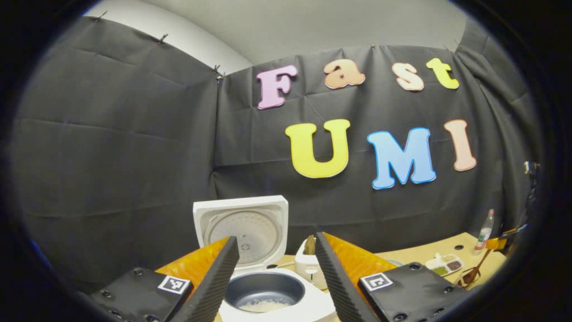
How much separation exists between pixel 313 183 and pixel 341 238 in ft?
1.211

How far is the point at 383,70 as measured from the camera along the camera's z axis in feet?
2.729

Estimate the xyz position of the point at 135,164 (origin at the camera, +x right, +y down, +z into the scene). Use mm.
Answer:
(-726, 25, 639)

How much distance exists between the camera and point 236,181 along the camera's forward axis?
42.73 inches

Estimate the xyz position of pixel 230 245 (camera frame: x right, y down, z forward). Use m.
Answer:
(-0.044, 0.078, 0.124)

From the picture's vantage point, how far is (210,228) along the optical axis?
16.19 inches

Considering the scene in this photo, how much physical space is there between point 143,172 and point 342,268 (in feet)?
3.106

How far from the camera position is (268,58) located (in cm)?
274.7

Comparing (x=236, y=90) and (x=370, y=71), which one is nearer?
(x=370, y=71)

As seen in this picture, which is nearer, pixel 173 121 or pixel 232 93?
pixel 173 121

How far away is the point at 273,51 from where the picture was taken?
8.357 ft

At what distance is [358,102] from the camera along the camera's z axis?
89.0 centimetres

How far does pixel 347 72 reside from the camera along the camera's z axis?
36.87 inches

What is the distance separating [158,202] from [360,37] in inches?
129.45

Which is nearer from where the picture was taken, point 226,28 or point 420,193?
point 420,193

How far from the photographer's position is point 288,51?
99.77 inches

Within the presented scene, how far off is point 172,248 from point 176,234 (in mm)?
97
